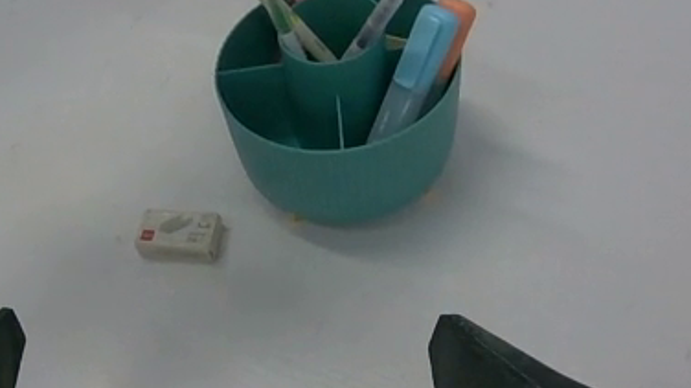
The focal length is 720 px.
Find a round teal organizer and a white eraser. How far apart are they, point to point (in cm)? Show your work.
Round teal organizer: pixel (276, 98), depth ≈ 45.7 cm
White eraser: pixel (169, 234), depth ≈ 48.5 cm
Offset in the image plane ≈ 11.1 cm
Depth offset = 48.5 − 45.7 = 2.8 cm
Distance = √(offset in the image plane² + depth offset²) = √(11.1² + 2.8²) = 11.4 cm
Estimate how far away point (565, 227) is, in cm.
44.7
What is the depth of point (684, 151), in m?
0.459
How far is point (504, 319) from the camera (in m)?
0.423
